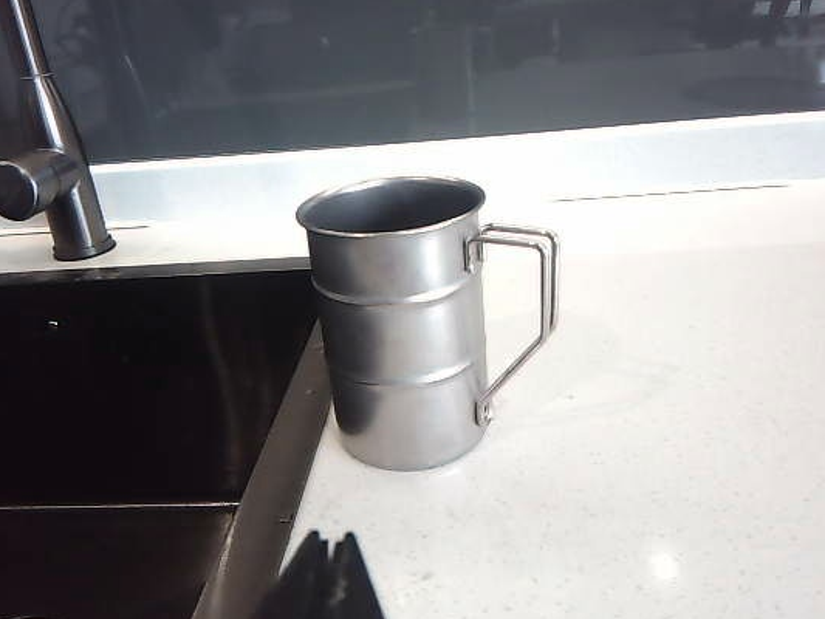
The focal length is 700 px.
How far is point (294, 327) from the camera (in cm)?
51.4
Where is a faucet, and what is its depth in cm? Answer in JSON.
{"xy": [48, 178], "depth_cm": 51.9}
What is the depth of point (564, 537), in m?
0.25
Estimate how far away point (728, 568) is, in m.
0.23
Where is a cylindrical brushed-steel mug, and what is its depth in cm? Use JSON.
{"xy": [397, 243], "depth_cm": 24.7}
